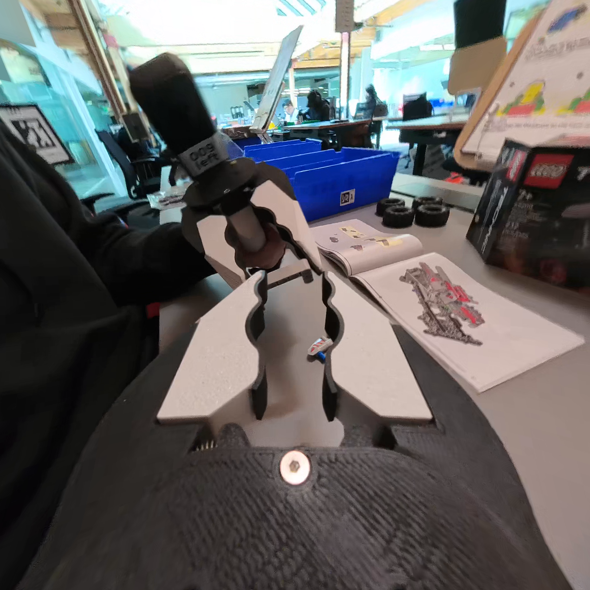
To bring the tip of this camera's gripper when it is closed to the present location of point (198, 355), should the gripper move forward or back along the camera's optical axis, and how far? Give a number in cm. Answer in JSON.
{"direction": "back", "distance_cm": 7.3}

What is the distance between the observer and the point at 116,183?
13.894 ft

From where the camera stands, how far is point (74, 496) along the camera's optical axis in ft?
0.16

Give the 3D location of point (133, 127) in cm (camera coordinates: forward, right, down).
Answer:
(282.9, -184.9, -191.9)

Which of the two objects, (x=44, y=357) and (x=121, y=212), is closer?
(x=44, y=357)

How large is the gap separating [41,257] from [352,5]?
397.4 centimetres

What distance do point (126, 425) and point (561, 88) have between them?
1.937 ft

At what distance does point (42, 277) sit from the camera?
235 mm

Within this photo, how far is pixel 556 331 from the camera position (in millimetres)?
232

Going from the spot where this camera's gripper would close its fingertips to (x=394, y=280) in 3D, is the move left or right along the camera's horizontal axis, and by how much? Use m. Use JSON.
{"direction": "right", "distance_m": 0.124}

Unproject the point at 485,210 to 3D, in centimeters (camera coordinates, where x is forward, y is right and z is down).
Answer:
(35.3, 27.2, -12.1)

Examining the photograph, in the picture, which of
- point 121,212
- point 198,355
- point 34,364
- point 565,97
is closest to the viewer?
point 198,355

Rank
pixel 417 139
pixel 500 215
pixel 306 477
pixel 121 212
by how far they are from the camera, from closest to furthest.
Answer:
pixel 306 477, pixel 500 215, pixel 121 212, pixel 417 139

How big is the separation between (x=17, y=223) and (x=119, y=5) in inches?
259.09

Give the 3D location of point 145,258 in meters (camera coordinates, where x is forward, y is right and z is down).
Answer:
(0.322, -0.195, -0.048)

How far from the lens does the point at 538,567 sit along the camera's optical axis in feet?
0.14

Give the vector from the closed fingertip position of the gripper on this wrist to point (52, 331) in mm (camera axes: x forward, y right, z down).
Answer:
(67, -216, 46)

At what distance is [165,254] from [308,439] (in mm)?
274

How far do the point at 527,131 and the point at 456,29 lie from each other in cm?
183.9

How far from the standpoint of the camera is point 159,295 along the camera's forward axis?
13.46 inches

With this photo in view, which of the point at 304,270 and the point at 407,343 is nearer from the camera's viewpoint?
the point at 407,343

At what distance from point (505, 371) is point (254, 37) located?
6.84 m

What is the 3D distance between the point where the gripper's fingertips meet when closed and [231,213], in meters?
0.11

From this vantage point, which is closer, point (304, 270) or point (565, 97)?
point (304, 270)

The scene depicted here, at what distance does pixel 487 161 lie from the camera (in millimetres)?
397

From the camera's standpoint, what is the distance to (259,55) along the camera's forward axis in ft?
16.19

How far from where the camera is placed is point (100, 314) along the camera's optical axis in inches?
10.71
